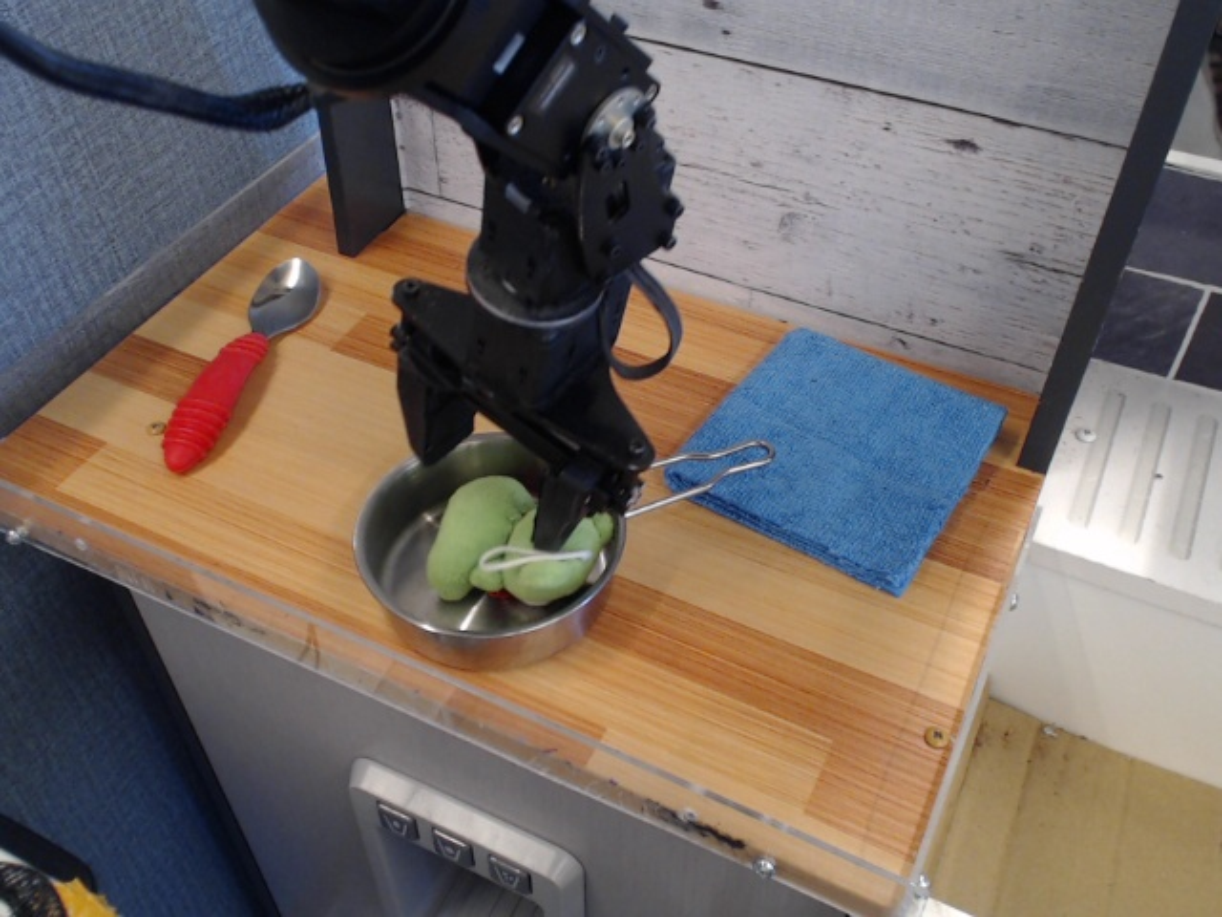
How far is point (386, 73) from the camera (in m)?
0.21
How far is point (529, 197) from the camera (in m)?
0.30
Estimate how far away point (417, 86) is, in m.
0.23
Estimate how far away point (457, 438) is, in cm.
42.5
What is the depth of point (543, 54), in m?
0.24
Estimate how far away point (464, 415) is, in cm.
41.8
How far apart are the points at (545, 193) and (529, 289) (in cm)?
2.9
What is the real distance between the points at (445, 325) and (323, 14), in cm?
17.3
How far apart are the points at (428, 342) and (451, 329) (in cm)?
1.3
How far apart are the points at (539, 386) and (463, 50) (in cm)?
13.2
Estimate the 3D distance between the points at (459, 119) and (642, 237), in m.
0.08
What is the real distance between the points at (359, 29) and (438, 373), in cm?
18.7
